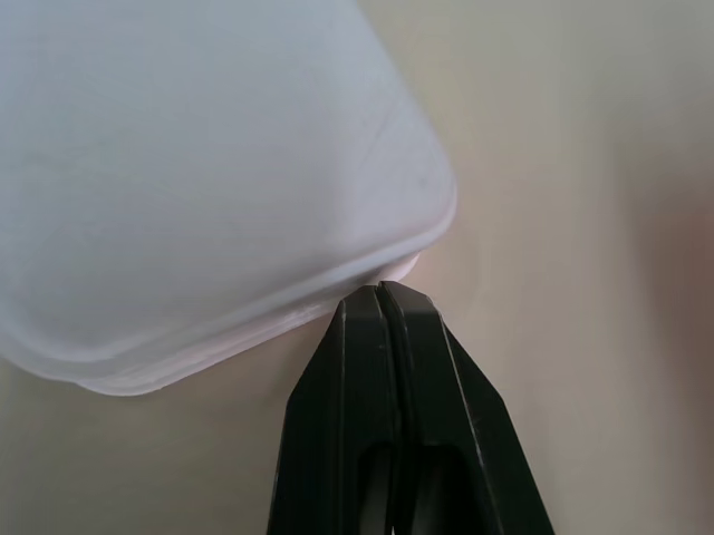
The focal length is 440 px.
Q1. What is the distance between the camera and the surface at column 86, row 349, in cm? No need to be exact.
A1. Around 7cm

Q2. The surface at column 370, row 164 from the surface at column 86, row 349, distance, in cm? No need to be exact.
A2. Around 6cm

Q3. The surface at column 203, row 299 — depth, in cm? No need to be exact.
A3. Around 8cm

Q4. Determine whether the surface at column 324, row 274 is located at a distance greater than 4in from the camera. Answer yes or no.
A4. No

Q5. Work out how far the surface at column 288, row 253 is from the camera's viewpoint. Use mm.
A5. Around 80mm

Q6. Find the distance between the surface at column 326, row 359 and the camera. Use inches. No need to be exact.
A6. Around 3in

